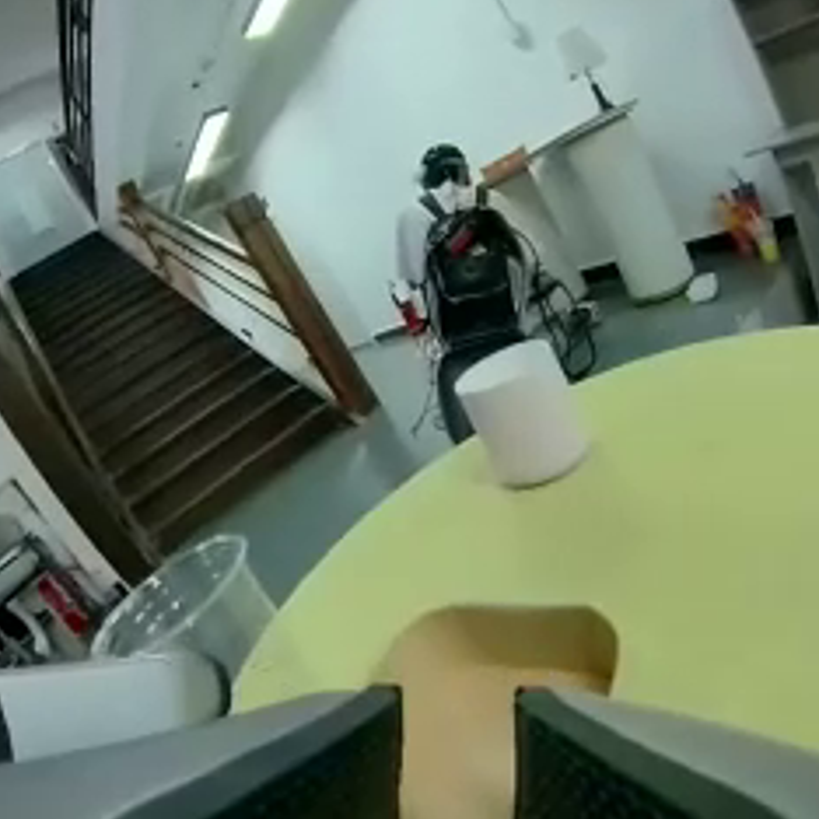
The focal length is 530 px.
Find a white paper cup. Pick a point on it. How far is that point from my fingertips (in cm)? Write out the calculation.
Where the fingertips would meet: pixel (422, 674), depth: about 10.7 cm
White paper cup: pixel (519, 414), depth: about 37.7 cm
Forward = object depth - fingertip depth = 37.7 - 10.7 = 27.0 cm
Right of the fingertips: about 5.3 cm
Down from the fingertips: about -6.2 cm
Straight-line distance = sqrt(forward^2 + right^2 + down^2) = sqrt(27.0^2 + 5.3^2 + (-6.2)^2) = 28.2 cm
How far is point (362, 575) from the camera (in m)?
0.415
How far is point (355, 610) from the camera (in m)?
0.375
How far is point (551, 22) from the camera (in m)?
1.962
